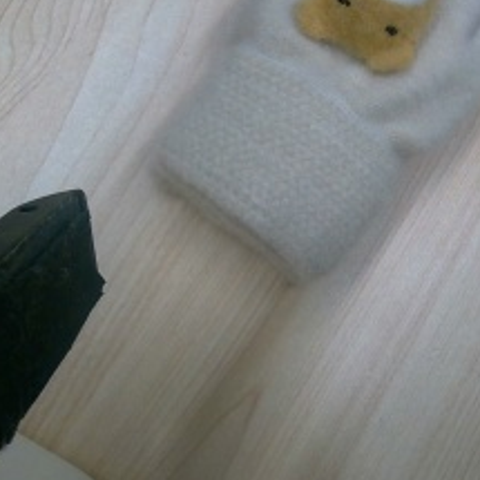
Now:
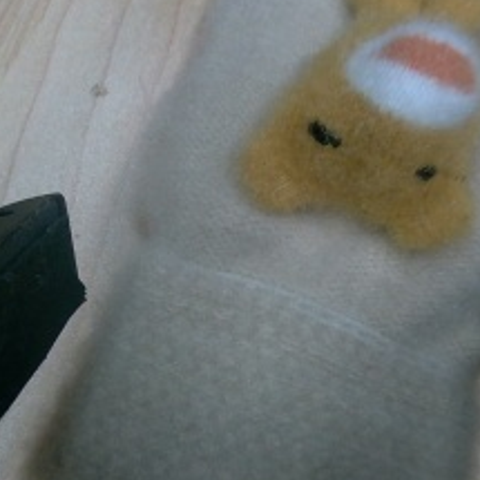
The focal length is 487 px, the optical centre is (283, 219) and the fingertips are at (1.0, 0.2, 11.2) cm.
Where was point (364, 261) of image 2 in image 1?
[350, 73]
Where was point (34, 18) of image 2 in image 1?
out of view
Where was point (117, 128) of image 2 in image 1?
out of view
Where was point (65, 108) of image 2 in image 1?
out of view
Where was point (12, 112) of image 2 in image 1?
out of view
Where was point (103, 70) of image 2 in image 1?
out of view
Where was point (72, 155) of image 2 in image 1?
[189, 5]
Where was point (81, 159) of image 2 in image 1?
[195, 8]
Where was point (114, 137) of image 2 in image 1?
out of view
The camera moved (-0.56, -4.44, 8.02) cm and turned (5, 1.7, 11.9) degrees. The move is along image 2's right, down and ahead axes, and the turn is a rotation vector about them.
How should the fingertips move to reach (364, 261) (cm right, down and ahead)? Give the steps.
Match in image 1: (350, 73)
Lens distortion: small
Without the rotation = (350, 73) rotated by (-5, -1.7, -11.9) degrees = (308, 109)
Shift in y = 109 - 261 = -152 px
Pixels from centre = 109 - 219 = -110 px
Depth = (focal length × move down - pixels from centre × move ahead) / shift = (487 × (-4.44) - (-110) × 8.02) / (-152) = (-2162.28 - (-882.2)) / (-152) = -1280.08 / (-152) = 8.4 cm
Right of the camera = (x - centre x) × depth / focal length = (364 - 283) × 8.4 / 487 = 1.4 cm
Down from the camera = (y - centre y) × depth / focal length = (261 - 219) × 8.4 / 487 = 0.7 cm
Offset = (right, down, depth) - fingertips = (1.4, 0.7, 8.4) - (1.0, 0.2, 11.2) = (0.4, 0.5, -2.8) cm
Between the fingers? maybe
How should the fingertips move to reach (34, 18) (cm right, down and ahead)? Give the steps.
Match in image 1: out of view, so can't triangulate
Depth ≈ 13.7 cm
Right of the camera = (x - centre x) × depth / focal length = (34 - 283) × 13.7 / 487 = -7.0 cm
Down from the camera = (y - centre y) × depth / focal length = (18 - 219) × 13.7 / 487 = -5.7 cm
Offset = (right, down, depth) - fingertips = (-7.0, -5.7, 13.7) - (1.0, 0.2, 11.2) = (-8.0, -5.9, 2.5) cm
Between the fingers? no
